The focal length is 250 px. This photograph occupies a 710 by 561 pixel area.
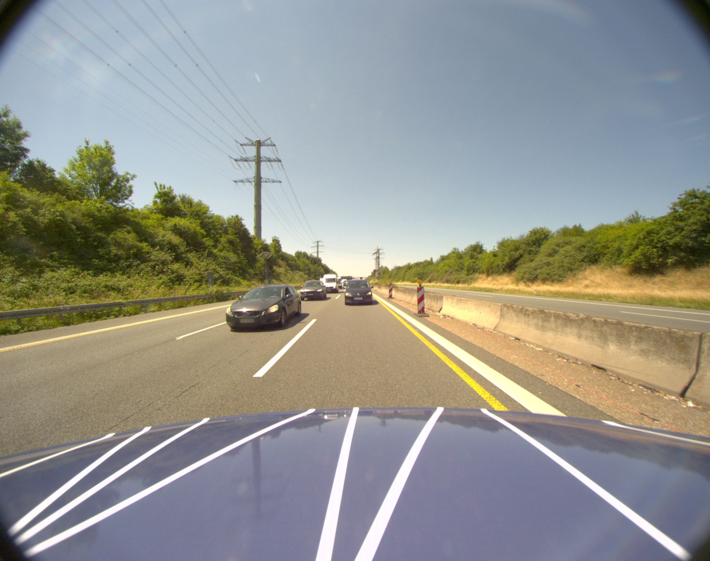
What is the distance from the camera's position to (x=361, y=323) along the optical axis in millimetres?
9497

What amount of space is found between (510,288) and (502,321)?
32105 mm

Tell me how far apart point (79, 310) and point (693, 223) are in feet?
133

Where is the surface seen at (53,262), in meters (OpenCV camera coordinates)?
(-17.74, -1.20, 14.58)

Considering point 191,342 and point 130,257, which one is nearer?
point 191,342

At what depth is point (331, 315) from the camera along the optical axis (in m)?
12.1

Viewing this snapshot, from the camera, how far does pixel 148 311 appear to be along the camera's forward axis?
14601mm

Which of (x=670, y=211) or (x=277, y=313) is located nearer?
(x=277, y=313)

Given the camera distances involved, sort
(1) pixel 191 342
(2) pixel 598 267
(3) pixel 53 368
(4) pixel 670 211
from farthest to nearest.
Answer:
(2) pixel 598 267
(4) pixel 670 211
(1) pixel 191 342
(3) pixel 53 368

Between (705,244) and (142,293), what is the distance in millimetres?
42631

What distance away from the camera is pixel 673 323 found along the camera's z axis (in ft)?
32.7

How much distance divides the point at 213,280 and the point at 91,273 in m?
8.84

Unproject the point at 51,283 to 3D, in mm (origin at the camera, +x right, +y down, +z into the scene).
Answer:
(-16289, 2, 13334)

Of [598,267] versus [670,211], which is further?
[598,267]

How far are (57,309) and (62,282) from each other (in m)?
4.18

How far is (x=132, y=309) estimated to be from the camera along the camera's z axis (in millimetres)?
14157

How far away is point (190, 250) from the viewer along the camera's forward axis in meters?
28.7

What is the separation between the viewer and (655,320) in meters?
11.0

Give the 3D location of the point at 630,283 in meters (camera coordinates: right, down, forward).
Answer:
(25.84, 0.02, 23.47)

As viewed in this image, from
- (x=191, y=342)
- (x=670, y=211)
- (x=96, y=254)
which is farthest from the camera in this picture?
(x=670, y=211)

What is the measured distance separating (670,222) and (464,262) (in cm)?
4067

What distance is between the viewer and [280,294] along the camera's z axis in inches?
395

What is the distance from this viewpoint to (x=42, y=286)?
12427 mm
